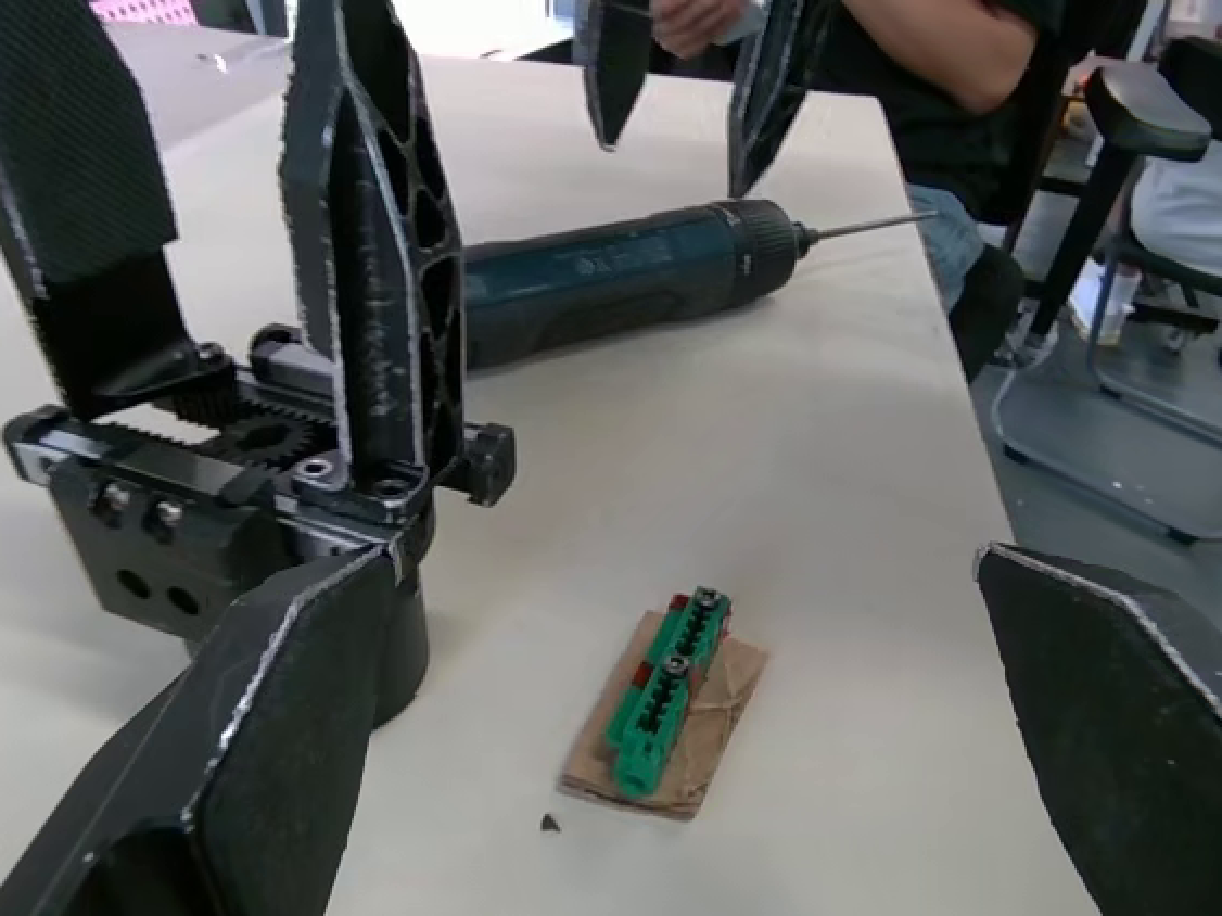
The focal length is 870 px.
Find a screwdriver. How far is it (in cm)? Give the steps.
Location: (552, 291)
Opposite edges: (681, 208), (705, 314)
Span in pixels = √((705 - 681)² + (314 - 208)²) = 109 px
Real span ≈ 3.9 cm
Depth = focal length × real span / span in pixels = 870 × 3.9 / 109 = 31.1 cm
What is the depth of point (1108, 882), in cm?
7.6
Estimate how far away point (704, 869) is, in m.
0.155
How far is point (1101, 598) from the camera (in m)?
0.078
